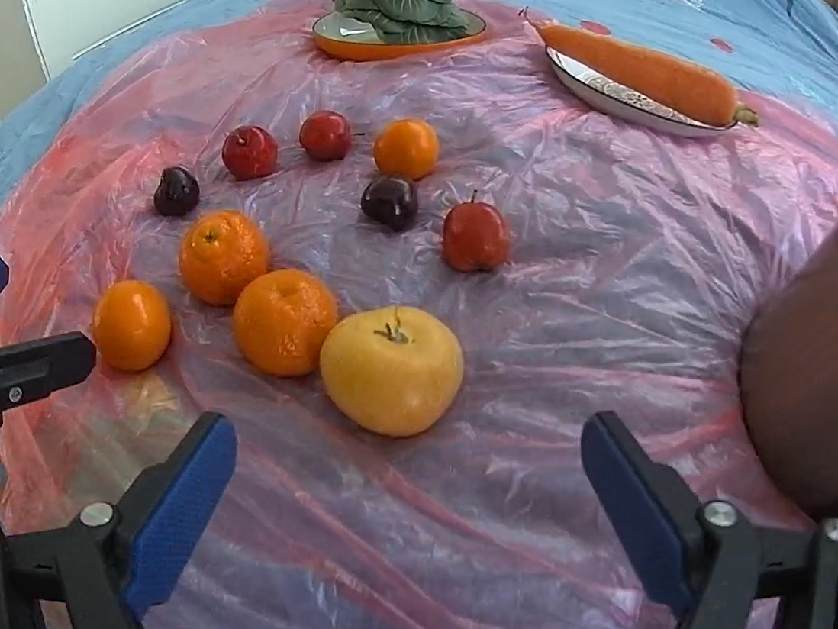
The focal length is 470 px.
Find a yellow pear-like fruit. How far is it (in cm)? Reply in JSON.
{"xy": [390, 364], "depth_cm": 16.1}
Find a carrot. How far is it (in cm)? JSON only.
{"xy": [687, 88], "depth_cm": 31.7}
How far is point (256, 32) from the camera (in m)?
0.443
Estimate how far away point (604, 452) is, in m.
0.095
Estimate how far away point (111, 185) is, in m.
0.246
